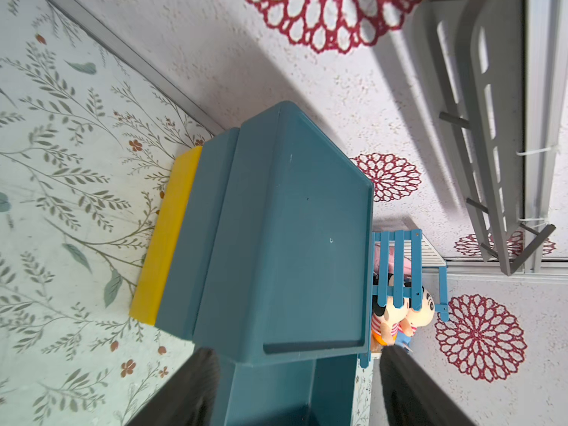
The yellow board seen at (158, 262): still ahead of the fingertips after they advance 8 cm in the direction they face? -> yes
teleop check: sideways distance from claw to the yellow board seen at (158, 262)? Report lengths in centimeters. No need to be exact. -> left by 16 cm
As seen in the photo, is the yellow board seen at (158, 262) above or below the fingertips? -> above
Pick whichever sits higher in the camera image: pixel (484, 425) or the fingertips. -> the fingertips
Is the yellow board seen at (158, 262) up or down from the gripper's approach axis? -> down
